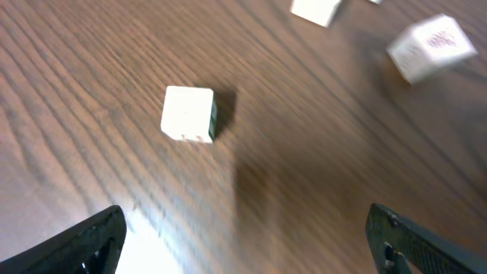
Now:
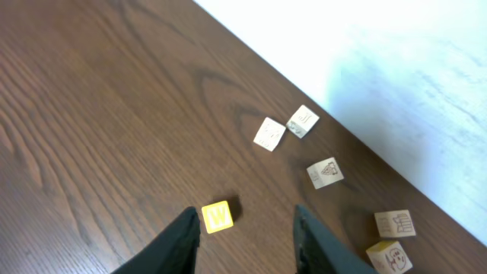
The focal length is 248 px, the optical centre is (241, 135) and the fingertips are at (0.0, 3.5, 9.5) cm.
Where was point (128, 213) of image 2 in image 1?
[97, 132]
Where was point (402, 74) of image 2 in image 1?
out of view
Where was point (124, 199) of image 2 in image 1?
[89, 111]
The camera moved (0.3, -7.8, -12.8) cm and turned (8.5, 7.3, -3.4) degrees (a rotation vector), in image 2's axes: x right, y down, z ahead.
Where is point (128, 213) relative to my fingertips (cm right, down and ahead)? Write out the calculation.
Same point in image 1: (97, 132)
Lens distortion: small
With the camera's turn undone = (97, 132) rotated by (-8.5, -7.3, 3.4) degrees = (49, 160)
Parallax in x = 49 − 128 = -79 px
Pixels from centre = 49 − 241 = -192 px
Depth = (focal length × move right − pixels from centre × move ahead) / parallax = (248 × 0.3 − (-192) × (-12.8)) / (-79) = (74.4 − 2457.6) / (-79) = -2383.2 / (-79) = 30.2 cm
Right of the camera = (x − centre x) × depth / focal length = (128 − 241) × 30.2 / 248 = -13.8 cm
Down from the camera = (y − centre y) × depth / focal length = (213 − 135) × 30.2 / 248 = 9.5 cm
From the fingertips = (right, down, depth) − fingertips = (-13.8, 9.5, 30.2) − (0.0, 3.5, 9.5) = (-13.8, 6.0, 20.7) cm
If I closed now, would that point be between the fingertips? no
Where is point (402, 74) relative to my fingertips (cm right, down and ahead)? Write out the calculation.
Same point in image 1: out of view, so can't triangulate
Estimated depth ≈ 25.3 cm
Right of the camera ≈ 16.6 cm
Down from the camera ≈ -6.3 cm
From the fingertips = (right, down, depth) − fingertips = (16.6, -6.3, 25.3) − (0.0, 3.5, 9.5) = (16.6, -9.8, 15.8) cm
If I closed now, would that point be between the fingertips? no
